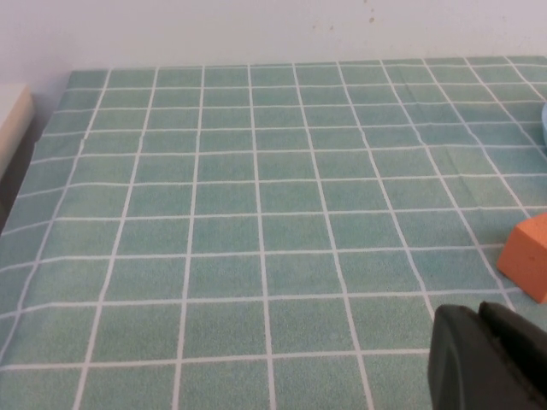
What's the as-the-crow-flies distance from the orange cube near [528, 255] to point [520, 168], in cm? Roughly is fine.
14 centimetres
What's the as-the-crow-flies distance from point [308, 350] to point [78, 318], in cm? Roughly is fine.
13 centimetres
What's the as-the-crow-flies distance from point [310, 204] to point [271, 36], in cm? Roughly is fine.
25 centimetres
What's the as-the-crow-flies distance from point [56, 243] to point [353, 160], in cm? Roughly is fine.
24 centimetres
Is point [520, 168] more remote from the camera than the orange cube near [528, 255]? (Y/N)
Y
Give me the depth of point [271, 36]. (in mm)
561 millimetres
